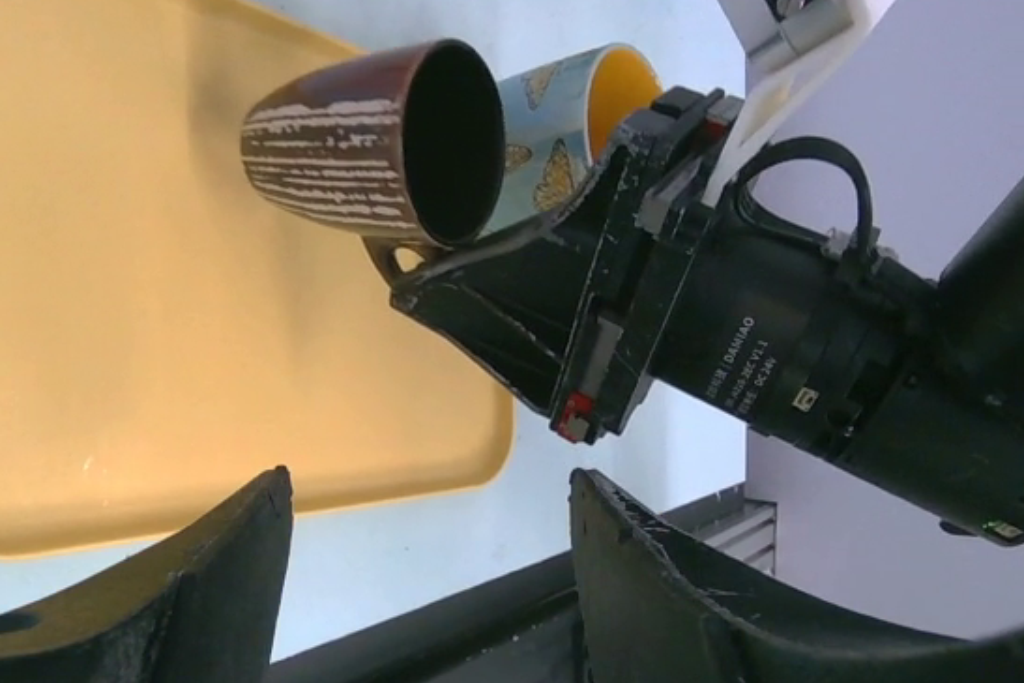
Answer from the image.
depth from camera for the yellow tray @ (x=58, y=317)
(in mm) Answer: 262 mm
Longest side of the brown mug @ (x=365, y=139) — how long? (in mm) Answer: 99 mm
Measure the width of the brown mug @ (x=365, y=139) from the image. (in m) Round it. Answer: 0.06 m
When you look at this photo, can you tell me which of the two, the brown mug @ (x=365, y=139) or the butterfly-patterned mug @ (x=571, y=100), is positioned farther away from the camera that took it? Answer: The butterfly-patterned mug
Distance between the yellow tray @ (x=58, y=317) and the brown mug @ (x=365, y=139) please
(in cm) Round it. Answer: 13 cm
